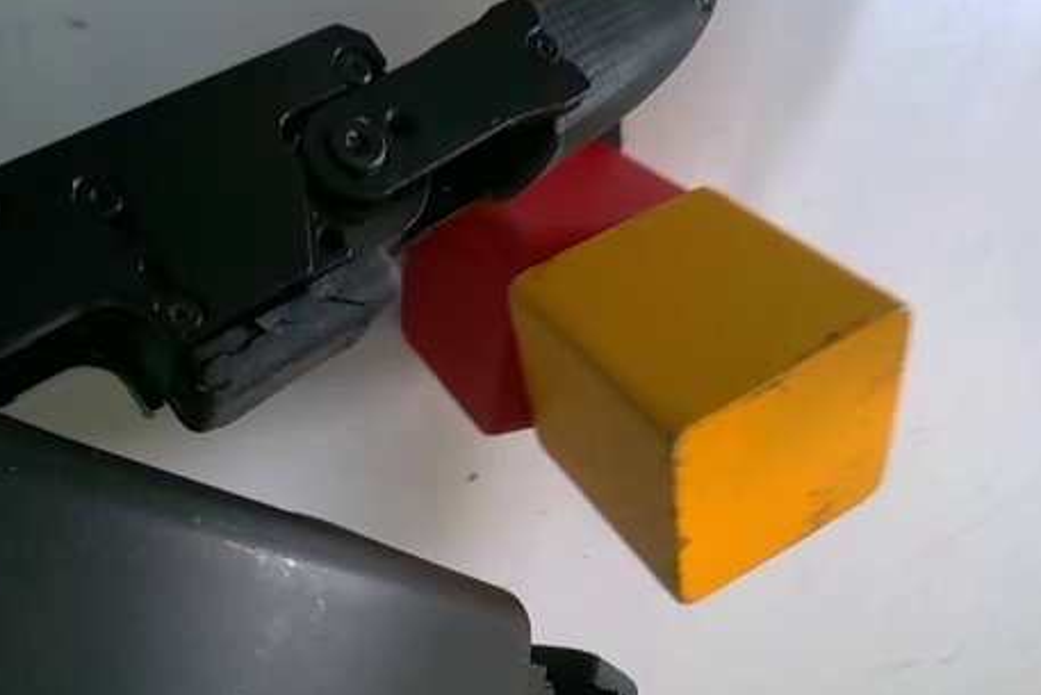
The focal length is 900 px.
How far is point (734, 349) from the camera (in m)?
0.136
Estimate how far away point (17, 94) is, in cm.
15.4
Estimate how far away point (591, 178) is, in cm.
17.6
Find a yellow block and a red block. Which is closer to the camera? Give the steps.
Yellow block: at (711, 386), depth ≈ 13.2 cm
Red block: at (474, 299), depth ≈ 17.7 cm
Depths: 13.2 < 17.7
Closer: yellow block
